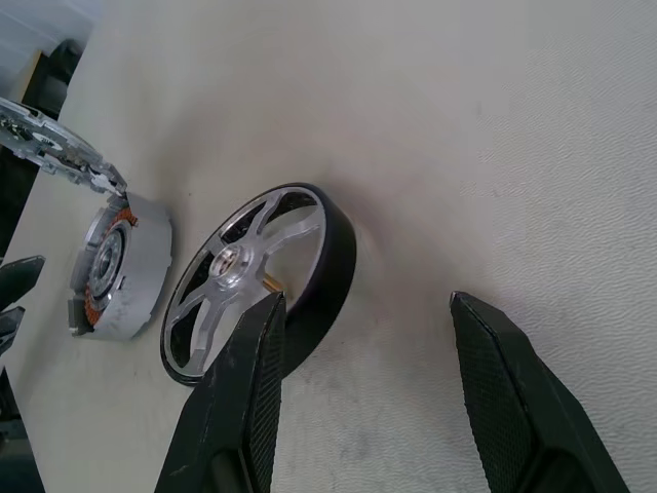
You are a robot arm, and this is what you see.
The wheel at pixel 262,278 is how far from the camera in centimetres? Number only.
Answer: 13.9
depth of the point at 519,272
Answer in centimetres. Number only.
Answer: 10.1
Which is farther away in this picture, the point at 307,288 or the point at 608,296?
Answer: point at 307,288
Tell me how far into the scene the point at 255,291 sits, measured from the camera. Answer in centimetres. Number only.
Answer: 13.8
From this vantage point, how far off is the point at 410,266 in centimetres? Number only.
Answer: 12.1
